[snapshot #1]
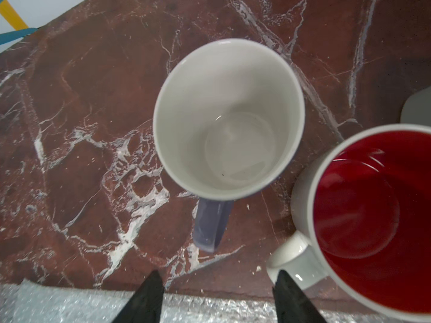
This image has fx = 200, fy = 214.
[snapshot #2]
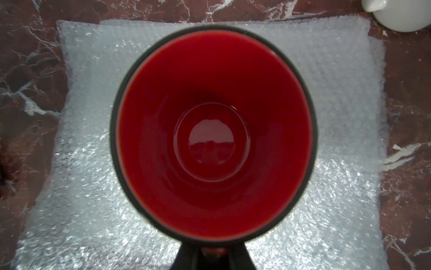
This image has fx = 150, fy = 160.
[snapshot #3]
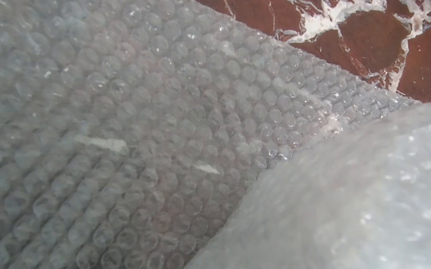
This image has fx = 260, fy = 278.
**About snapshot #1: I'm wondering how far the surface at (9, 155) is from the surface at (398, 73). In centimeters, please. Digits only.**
44.3

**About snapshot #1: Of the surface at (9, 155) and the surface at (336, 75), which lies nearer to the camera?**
surface at (336, 75)

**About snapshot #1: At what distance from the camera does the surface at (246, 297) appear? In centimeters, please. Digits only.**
17.7

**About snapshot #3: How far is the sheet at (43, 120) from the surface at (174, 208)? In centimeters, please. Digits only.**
7.1

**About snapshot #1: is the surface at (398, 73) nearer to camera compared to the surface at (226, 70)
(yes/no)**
No

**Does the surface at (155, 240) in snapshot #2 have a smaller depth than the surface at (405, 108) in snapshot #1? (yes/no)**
No

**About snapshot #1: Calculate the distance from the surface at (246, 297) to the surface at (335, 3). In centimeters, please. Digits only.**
26.9

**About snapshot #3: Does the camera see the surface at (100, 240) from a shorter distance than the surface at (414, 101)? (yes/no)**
Yes

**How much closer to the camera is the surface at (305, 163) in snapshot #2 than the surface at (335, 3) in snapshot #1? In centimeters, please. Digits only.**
13.0

